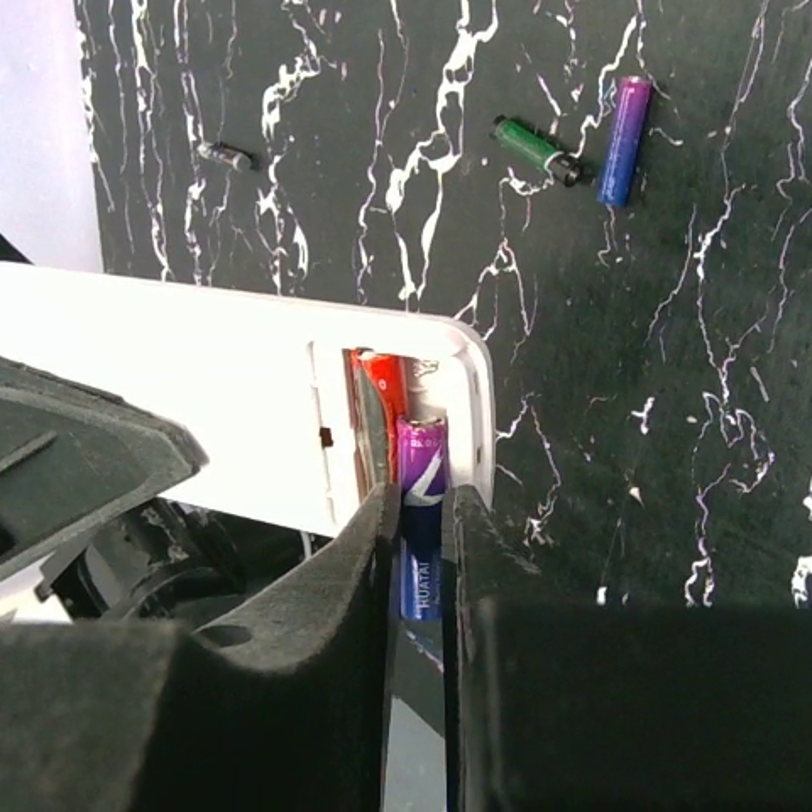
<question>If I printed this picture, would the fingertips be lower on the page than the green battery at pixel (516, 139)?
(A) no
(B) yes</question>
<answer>(B) yes</answer>
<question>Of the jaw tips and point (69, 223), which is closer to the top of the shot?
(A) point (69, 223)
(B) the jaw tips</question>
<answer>(A) point (69, 223)</answer>
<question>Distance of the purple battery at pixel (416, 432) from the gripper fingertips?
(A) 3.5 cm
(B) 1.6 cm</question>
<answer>(B) 1.6 cm</answer>
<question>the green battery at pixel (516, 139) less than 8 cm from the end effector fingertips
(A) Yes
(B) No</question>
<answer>(B) No</answer>
